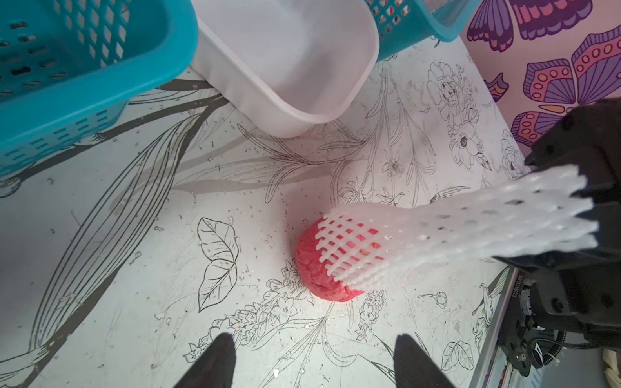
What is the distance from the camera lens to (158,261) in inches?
7.53

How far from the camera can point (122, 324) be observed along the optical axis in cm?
17.4

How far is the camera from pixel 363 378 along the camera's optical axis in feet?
0.816

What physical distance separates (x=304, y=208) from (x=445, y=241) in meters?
0.142

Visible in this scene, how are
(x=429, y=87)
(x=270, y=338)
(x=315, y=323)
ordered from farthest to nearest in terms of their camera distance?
1. (x=429, y=87)
2. (x=315, y=323)
3. (x=270, y=338)

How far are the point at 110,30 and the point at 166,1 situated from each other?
59 mm

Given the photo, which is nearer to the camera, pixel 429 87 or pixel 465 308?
pixel 465 308

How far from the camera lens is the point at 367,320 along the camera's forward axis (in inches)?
10.44

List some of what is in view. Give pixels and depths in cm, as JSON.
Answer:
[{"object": "table", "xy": [115, 295], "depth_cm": 17.6}]

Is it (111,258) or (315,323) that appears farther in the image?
(315,323)

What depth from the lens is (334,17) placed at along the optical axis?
28.3 centimetres

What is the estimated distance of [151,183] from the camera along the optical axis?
200mm

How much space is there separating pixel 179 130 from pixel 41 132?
0.417 ft

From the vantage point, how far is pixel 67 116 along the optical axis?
98 mm

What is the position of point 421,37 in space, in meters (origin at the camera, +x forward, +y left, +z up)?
(0.270, -0.114, 0.150)

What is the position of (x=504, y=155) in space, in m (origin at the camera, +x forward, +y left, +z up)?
(0.489, -0.367, 0.069)

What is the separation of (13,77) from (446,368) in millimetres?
458

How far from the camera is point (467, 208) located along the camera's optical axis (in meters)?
0.134
